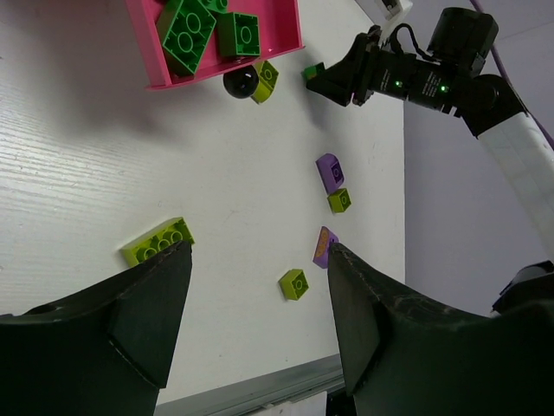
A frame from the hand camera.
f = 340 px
(1) Scanning sideways across the image, starting from which edge, right or left, would the curved green lego located at 171,231 turn up sooner?
Solution: Left
(2) If the photo is rotated 90 degrees clockwise, which ends up farther right: the curved green lego located at 171,231 or the dark green studded plastic brick located at 237,28?
Solution: The dark green studded plastic brick
(3) Compared with the curved green lego located at 171,231, does the dark green studded plastic brick located at 237,28 have more room between it and the photo's top edge?
Solution: No
(4) Would the curved green lego located at 171,231 be left of centre in a horizontally flipped copy of this image?
Solution: No
